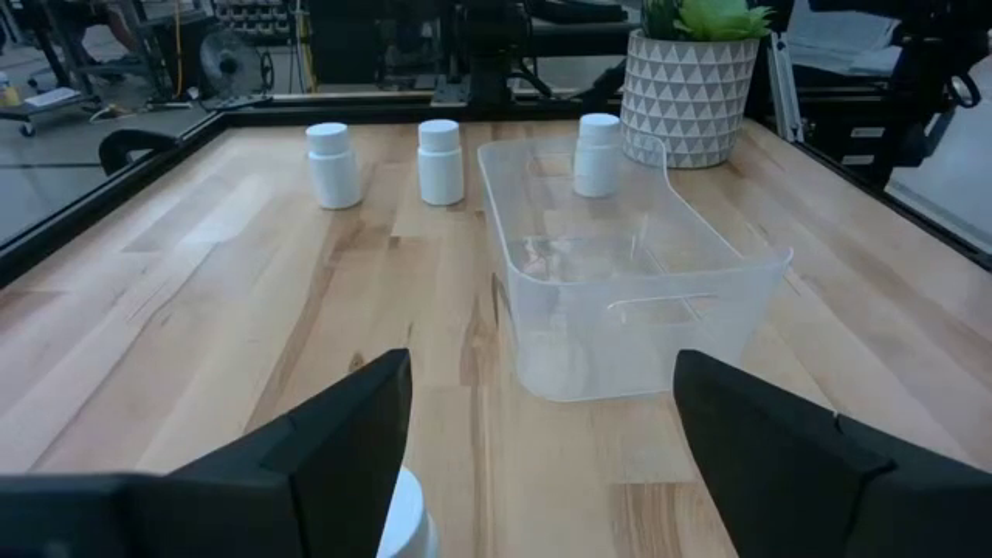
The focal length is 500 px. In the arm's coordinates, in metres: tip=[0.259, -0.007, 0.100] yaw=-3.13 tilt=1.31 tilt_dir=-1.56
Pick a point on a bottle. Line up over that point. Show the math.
Bottle: at (439, 152)
Going straight down, the gripper lands: below the image
Gap right in the image ≈ -0.071 m
Gap up in the image ≈ 0.379 m
Image right, in the arm's axes = (cos(yaw), sin(yaw)) = (cos(-3.13), sin(-3.13)) = (-1.000, -0.012)
Image up, in the arm's axes = (-sin(yaw), cos(yaw)) = (0.012, -1.000)
Move = gap right × image right + gap up × image up = -0.071 × (-1.000, -0.012) + 0.379 × (0.012, -1.000) = (0.076, -0.378) m
New position = tip + move = (0.259, -0.007) + (0.076, -0.378) = (0.335, -0.385) m
Length of the move = √(0.076² + (-0.378)²) = 0.386 m
Already lined up (within 0.02 m)? 0.386 ≥ 0.02, so no
